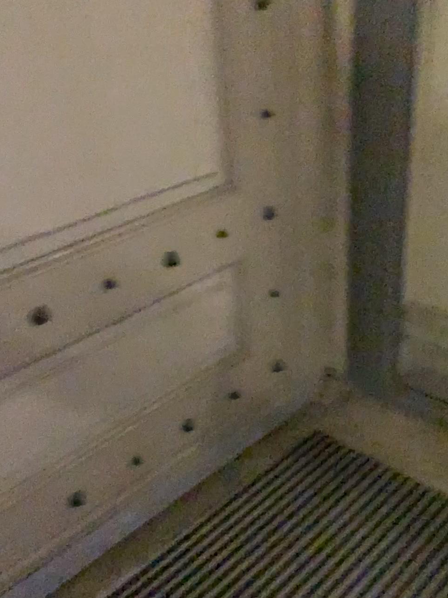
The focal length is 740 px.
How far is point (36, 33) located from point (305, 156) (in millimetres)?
837

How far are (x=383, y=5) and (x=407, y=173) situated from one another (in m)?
0.55

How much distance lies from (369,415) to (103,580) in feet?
3.18

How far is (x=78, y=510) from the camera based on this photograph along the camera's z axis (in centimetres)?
183

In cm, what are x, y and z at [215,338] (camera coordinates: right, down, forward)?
(-2, 11, 203)

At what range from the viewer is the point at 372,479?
2074mm

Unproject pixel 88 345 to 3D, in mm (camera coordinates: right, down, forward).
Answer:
(-311, 107, 1719)

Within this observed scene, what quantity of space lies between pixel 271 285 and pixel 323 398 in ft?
1.63

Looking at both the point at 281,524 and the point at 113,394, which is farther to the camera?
the point at 281,524

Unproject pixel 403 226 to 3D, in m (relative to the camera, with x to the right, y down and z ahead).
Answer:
(0.58, -0.23, 2.38)

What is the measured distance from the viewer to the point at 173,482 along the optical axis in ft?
6.65

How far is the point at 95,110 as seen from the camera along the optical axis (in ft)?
5.10

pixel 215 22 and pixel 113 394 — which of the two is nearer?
pixel 215 22

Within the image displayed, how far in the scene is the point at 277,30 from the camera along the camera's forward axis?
1817mm

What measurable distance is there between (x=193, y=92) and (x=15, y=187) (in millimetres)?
500

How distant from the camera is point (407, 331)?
2.51m

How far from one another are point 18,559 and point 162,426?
477mm

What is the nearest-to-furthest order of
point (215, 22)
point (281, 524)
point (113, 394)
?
point (215, 22) < point (113, 394) < point (281, 524)

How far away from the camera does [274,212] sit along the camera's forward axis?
2014 mm

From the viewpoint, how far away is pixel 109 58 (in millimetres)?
1539

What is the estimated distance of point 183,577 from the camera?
1.82m

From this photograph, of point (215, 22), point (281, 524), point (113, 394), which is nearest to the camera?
point (215, 22)

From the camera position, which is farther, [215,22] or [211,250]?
[211,250]
